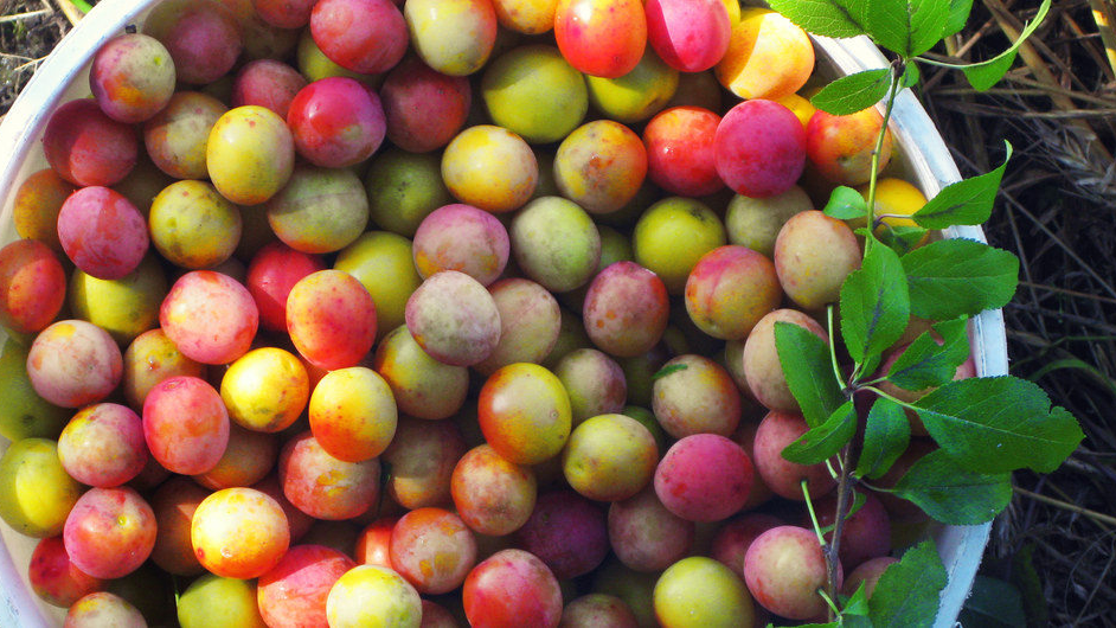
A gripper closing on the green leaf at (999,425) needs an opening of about 26 mm.
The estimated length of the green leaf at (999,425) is 46 mm.
